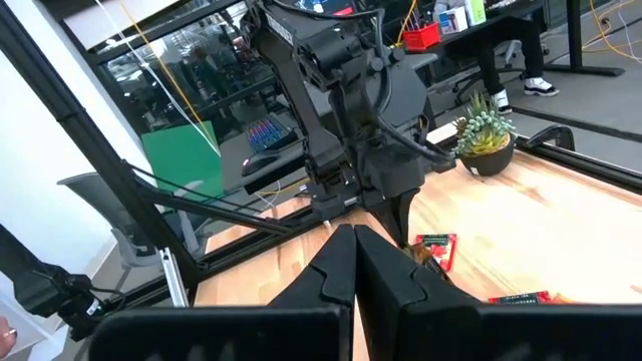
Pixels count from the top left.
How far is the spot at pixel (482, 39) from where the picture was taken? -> Estimated at 2.733 m.
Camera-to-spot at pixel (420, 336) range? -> It's about 0.052 m away.
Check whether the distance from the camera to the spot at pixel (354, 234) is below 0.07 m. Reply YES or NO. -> NO
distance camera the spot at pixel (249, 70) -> The camera is 3.648 m from the spot at pixel (249, 70).
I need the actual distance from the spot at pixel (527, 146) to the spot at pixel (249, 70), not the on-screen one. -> The distance is about 3.481 m.
